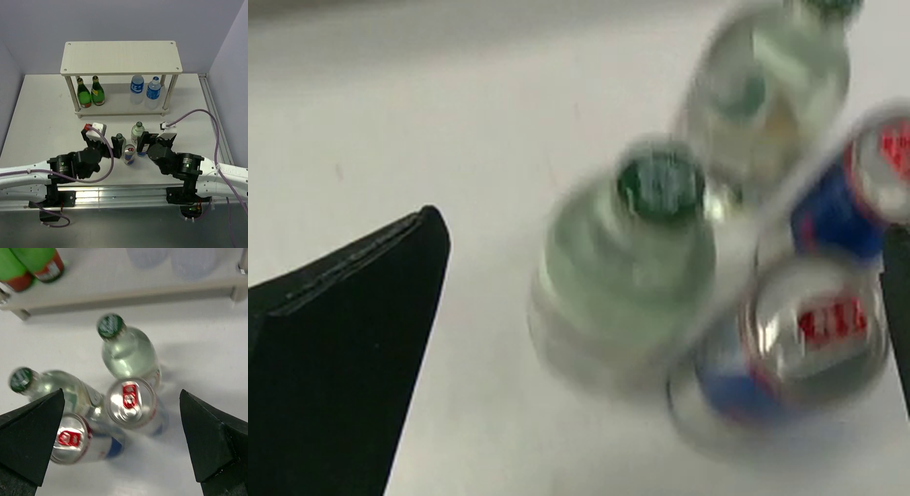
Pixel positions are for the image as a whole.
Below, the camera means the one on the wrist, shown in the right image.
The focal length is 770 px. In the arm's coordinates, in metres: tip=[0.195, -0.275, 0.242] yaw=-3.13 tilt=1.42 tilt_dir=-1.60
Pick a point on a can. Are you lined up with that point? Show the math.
Can: pixel (795, 340)
Where the gripper would land if lowered straight down: (542, 437)
Gap right in the picture ≈ 0.067 m
Gap up in the picture ≈ 0.012 m
Picture right, in the arm's axes = (cos(yaw), sin(yaw)) = (cos(-3.13), sin(-3.13)) = (-1.000, -0.012)
Picture up, in the arm's axes = (-sin(yaw), cos(yaw)) = (0.012, -1.000)
Move = gap right × picture right + gap up × picture up = 0.067 × (-1.000, -0.012) + 0.012 × (0.012, -1.000) = (-0.067, -0.013) m
Goal = tip + move = (0.195, -0.275) + (-0.067, -0.013) = (0.128, -0.288) m
Length of the move = √((-0.067)² + (-0.013)²) = 0.068 m
Lined up (within 0.02 m)? 0.068 ≥ 0.02, so no
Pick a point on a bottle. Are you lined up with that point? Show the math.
Bottle: pixel (633, 266)
Where the gripper would land if lowered straight down: (542, 437)
Gap right in the picture ≈ 0.012 m
Gap up in the picture ≈ 0.033 m
Picture right, in the arm's axes = (cos(yaw), sin(yaw)) = (cos(-3.13), sin(-3.13)) = (-1.000, -0.012)
Picture up, in the arm's axes = (-sin(yaw), cos(yaw)) = (0.012, -1.000)
Move = gap right × picture right + gap up × picture up = 0.012 × (-1.000, -0.012) + 0.033 × (0.012, -1.000) = (-0.012, -0.033) m
Goal = tip + move = (0.195, -0.275) + (-0.012, -0.033) = (0.183, -0.308) m
Length of the move = √((-0.012)² + (-0.033)²) = 0.035 m
Lined up (within 0.02 m)? 0.035 ≥ 0.02, so no
